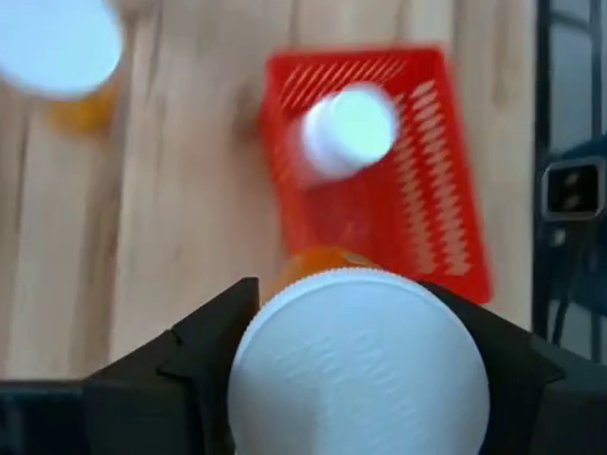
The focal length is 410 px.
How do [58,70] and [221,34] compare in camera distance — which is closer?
[58,70]

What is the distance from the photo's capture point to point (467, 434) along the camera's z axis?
2.66 inches

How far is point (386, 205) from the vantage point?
0.273 metres

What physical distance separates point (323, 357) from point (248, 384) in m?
0.013

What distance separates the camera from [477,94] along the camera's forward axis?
1.057ft

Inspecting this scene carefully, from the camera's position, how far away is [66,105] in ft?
0.585

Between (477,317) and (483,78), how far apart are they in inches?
11.86

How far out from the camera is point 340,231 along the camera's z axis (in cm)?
26.3

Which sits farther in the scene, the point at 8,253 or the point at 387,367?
the point at 8,253

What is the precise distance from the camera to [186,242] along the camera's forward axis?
0.227 m

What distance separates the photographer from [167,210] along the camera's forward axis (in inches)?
8.80

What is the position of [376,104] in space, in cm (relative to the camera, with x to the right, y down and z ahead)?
(3.4, -5.8, 19.4)

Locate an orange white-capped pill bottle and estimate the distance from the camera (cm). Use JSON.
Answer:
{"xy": [359, 367], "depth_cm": 6.7}

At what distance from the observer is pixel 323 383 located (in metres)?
0.066

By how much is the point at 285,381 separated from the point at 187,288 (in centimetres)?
17.1

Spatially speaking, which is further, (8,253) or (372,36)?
(372,36)

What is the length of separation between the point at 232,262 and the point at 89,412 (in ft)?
0.661

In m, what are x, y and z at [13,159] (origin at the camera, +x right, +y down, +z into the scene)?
(-0.139, -0.032, 0.195)
